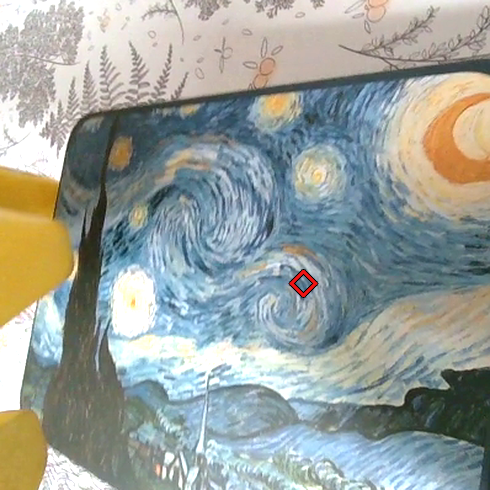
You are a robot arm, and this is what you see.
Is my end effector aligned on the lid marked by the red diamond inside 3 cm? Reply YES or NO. YES
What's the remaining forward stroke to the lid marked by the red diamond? Approx. 3.7 cm
